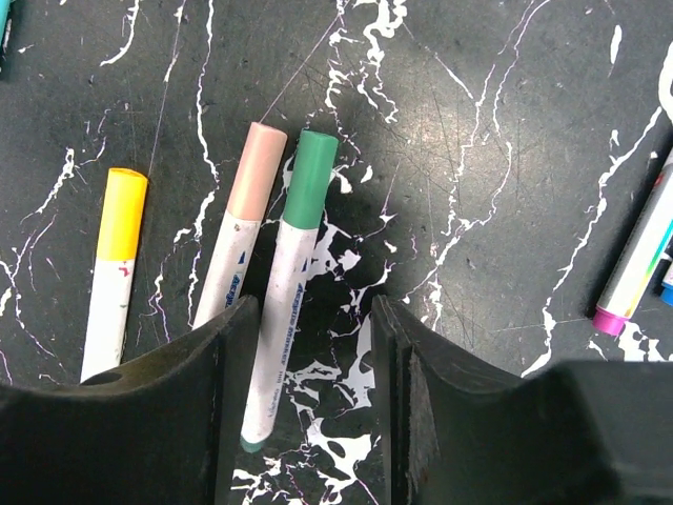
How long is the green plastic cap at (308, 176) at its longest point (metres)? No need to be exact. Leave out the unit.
0.03
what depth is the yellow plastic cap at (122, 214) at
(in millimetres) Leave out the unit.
138
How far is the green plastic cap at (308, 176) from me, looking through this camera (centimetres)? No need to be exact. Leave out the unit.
13
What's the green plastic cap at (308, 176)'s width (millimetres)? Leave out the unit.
12
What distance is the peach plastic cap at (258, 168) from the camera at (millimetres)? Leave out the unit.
131
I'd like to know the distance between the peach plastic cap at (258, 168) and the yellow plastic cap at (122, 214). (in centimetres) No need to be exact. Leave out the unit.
5
